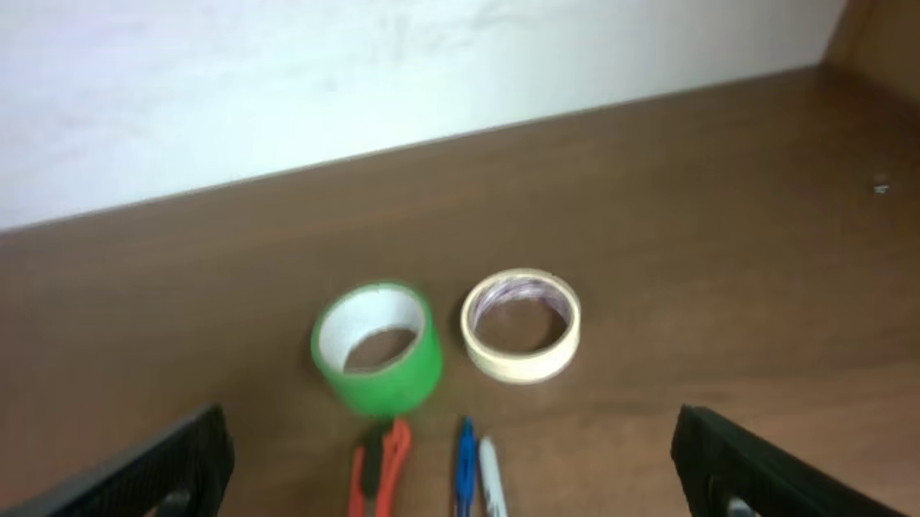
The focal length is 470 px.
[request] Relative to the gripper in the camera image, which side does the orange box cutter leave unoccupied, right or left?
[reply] right
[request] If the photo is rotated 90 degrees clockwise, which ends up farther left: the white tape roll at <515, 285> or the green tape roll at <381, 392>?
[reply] the green tape roll
